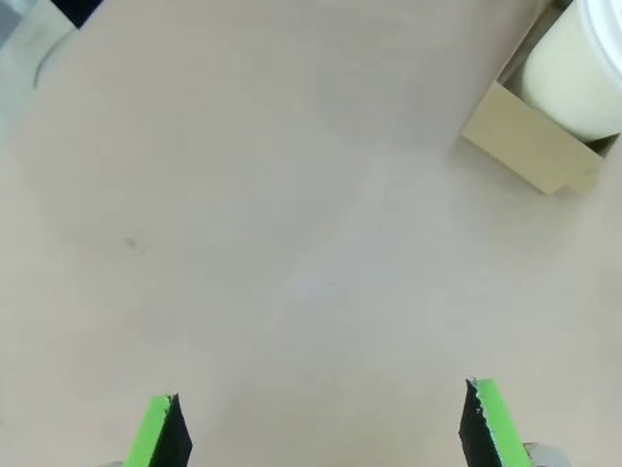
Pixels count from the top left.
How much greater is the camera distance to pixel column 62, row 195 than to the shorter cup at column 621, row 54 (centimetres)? 18.7cm
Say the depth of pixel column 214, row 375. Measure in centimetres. 33.6cm
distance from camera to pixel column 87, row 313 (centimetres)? 34.9cm
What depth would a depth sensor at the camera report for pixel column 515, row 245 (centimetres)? 34.1cm
